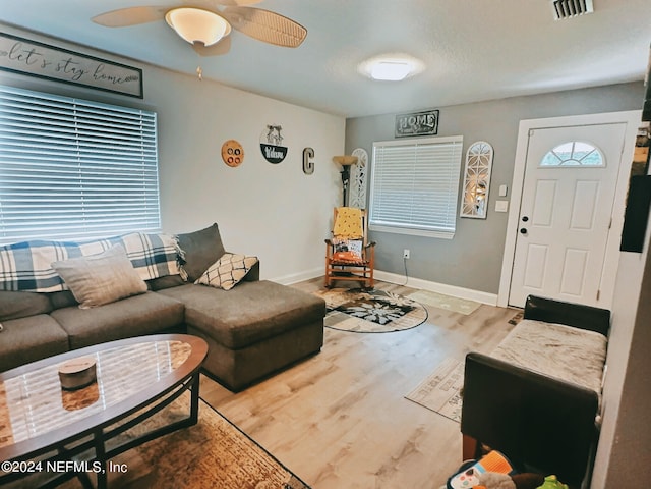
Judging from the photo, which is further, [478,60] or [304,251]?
[304,251]

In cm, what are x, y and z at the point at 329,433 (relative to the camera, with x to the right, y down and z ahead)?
(2, 104, 186)

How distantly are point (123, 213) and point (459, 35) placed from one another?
3.04 m

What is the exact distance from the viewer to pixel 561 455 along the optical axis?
1.31 metres

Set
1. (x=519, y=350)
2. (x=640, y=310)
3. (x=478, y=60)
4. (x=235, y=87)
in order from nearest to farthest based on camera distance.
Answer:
(x=640, y=310) < (x=519, y=350) < (x=478, y=60) < (x=235, y=87)

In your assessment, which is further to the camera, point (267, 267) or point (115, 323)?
point (267, 267)

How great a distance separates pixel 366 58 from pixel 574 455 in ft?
9.00

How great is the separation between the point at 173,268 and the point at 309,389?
1616 millimetres

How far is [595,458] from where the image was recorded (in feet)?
3.78

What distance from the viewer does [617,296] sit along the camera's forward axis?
5.74 ft

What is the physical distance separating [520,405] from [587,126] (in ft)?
10.2

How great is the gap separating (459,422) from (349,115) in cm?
418

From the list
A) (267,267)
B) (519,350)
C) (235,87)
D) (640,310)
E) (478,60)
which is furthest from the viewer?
(267,267)

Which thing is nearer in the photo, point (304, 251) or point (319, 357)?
point (319, 357)

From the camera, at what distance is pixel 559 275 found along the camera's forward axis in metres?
3.57

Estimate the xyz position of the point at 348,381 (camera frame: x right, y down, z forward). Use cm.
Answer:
(16, 96, 237)

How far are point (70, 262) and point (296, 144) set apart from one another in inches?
115

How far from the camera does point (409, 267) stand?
4.70m

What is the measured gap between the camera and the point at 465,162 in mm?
4090

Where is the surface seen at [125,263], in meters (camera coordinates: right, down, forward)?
(-1.52, 0.14, 2.56)

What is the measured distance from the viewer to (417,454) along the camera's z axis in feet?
5.65

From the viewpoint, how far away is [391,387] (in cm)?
231

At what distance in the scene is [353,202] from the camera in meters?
5.23
